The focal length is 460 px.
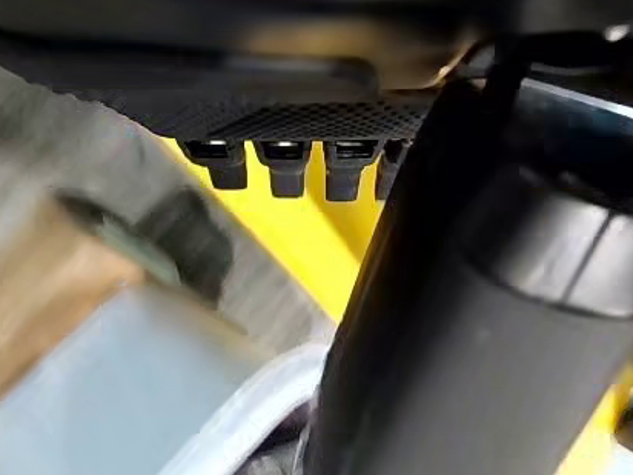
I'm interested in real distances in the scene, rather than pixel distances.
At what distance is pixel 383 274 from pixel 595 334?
0.03 meters

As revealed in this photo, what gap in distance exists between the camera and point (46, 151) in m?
0.61

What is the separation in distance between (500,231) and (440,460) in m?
0.04

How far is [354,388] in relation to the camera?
0.09 m

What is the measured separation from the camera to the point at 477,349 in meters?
0.07

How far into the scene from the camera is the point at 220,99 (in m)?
0.07

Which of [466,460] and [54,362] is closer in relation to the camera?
[466,460]

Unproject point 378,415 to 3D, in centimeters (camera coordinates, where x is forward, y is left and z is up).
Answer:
(8.1, -1.1, -3.1)

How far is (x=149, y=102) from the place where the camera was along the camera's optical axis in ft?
0.26

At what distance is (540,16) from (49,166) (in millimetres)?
685

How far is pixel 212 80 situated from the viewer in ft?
0.20

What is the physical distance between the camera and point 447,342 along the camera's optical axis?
0.226 ft

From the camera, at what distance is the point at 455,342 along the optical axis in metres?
0.07

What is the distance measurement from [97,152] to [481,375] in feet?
2.24

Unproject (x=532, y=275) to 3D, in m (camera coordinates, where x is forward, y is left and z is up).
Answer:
(0.060, -0.028, -0.005)

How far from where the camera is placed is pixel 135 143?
680 mm

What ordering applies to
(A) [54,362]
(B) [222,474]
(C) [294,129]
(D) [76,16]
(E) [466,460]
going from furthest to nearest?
(A) [54,362] > (B) [222,474] > (C) [294,129] > (E) [466,460] > (D) [76,16]

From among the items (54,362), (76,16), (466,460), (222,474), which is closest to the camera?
(76,16)

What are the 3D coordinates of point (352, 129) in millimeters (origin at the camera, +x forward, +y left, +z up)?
(102, -8, 24)

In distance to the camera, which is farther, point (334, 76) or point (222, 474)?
point (222, 474)

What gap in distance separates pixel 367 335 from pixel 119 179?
26.74 inches
